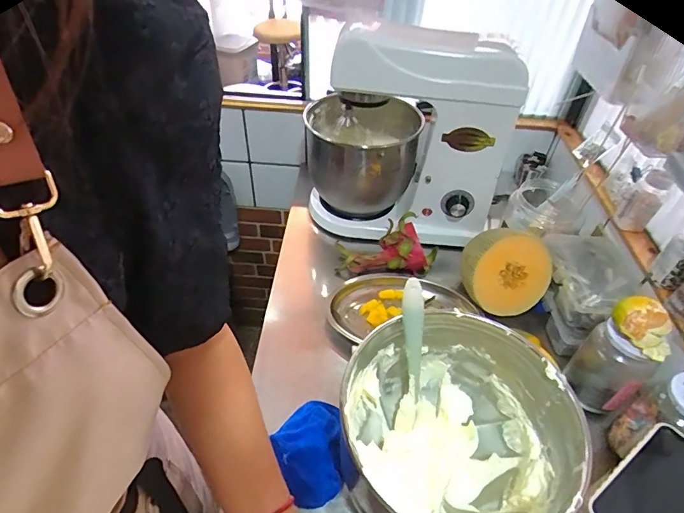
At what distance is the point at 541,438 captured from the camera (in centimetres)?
46.9

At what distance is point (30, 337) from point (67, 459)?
0.231ft

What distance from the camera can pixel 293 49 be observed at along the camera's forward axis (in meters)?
2.601

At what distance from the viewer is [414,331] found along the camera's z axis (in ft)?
1.557

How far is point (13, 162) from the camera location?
0.170 meters

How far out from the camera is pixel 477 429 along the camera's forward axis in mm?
564

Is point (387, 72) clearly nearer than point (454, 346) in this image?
No

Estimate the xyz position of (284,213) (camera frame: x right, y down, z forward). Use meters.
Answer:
(-0.164, -0.122, 1.203)

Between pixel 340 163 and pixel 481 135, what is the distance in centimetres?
25.7

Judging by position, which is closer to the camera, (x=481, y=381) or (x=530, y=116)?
(x=481, y=381)

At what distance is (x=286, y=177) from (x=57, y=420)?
0.965m

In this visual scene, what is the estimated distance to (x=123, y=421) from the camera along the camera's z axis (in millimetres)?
239

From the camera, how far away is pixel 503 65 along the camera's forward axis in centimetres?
65.9

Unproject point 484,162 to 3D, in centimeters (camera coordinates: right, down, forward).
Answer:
(27.7, -18.2, 82.2)

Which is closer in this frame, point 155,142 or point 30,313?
point 30,313

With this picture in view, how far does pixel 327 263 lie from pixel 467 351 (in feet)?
1.564

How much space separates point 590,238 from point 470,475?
0.473 m

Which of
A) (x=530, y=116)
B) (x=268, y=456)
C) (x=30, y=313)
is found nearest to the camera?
(x=30, y=313)

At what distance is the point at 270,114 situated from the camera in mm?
1096

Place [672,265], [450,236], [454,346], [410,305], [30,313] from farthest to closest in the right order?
1. [450,236]
2. [672,265]
3. [454,346]
4. [410,305]
5. [30,313]

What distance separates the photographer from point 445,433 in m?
0.557

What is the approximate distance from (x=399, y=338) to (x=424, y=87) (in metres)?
0.415

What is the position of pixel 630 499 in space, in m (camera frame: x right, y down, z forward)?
(0.471, 0.398, 0.691)
